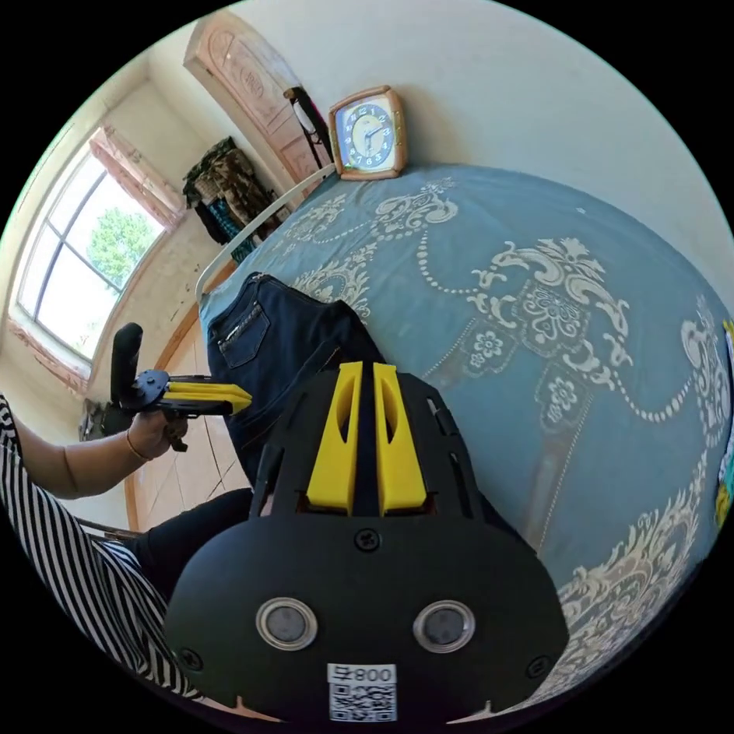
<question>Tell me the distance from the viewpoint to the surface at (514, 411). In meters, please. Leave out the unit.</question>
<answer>0.200</answer>
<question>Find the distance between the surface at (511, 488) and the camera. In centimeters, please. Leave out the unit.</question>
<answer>16.9</answer>
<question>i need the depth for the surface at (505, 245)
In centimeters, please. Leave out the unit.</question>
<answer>28.9</answer>
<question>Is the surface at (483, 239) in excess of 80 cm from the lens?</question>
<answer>No.</answer>
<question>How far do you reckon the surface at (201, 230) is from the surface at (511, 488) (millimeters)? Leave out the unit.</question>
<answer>2956</answer>
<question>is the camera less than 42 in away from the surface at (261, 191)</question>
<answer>No.</answer>
